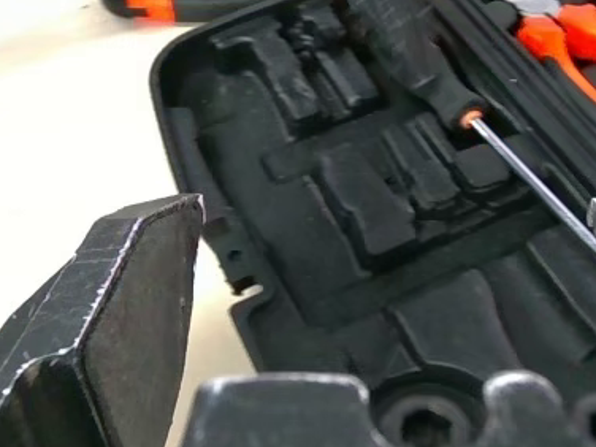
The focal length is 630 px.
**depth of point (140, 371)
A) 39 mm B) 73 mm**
B)

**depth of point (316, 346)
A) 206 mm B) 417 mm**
A)

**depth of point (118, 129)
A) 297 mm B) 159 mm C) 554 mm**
A)

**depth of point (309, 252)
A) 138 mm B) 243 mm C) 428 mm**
B)

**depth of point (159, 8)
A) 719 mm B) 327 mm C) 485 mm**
B)

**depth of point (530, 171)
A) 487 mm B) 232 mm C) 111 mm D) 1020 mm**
B)

